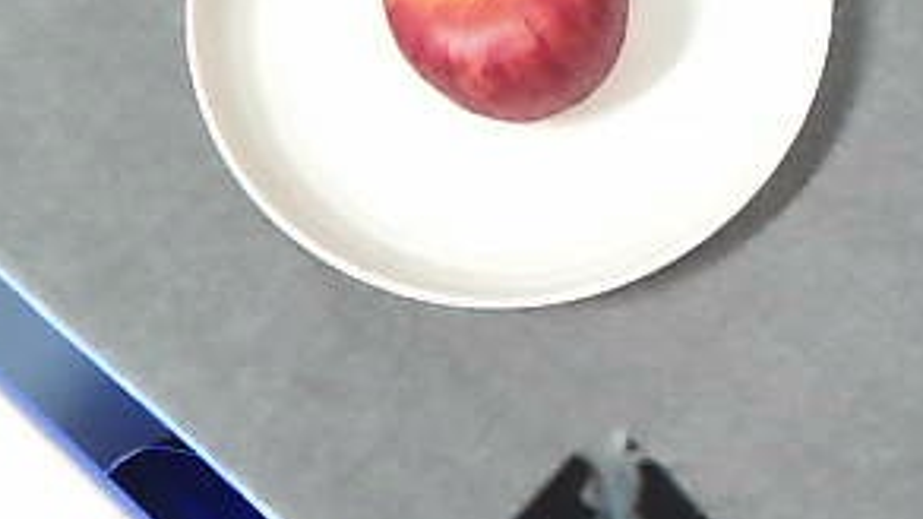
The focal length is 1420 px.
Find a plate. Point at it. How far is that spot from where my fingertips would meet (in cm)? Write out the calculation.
Where the fingertips would meet: pixel (624, 485), depth ≈ 13.4 cm
Plate: pixel (434, 200), depth ≈ 44.3 cm
Forward = object depth − fingertip depth = 44.3 − 13.4 = 30.9 cm
Right of the fingertips ≈ -6.0 cm
Down from the fingertips ≈ -2.9 cm
Total distance = √(forward² + right² + down²) = √(30.9² + (-6.0)² + (-2.9)²) = 31.6 cm
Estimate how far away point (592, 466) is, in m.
0.123
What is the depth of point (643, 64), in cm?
45.4
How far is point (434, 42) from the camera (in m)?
0.401
